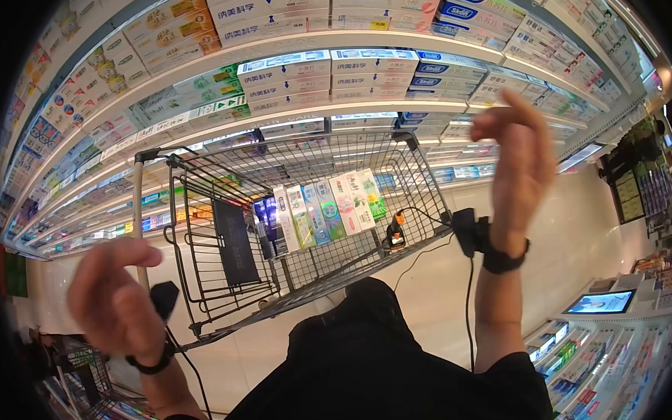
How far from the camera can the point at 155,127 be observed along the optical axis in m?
0.521

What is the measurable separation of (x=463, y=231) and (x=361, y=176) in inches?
24.53

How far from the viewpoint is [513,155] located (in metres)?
0.133

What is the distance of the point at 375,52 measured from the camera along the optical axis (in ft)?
1.517

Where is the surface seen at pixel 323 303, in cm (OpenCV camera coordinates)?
(-7.2, 50.4, 118.8)

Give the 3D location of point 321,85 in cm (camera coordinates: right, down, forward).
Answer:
(-3.9, -31.8, 53.7)

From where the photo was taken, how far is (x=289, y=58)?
451 millimetres

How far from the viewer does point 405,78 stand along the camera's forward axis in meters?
0.542

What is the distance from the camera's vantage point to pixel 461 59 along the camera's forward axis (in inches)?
19.00

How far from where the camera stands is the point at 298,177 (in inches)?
33.84

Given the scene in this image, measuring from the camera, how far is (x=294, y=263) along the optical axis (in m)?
0.884

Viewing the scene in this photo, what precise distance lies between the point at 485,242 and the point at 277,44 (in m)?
0.487

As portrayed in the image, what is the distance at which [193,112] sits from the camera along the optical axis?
53.2 centimetres

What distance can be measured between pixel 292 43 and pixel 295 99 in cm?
19.8

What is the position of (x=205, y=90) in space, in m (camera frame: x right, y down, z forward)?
(-0.350, -0.318, 0.492)
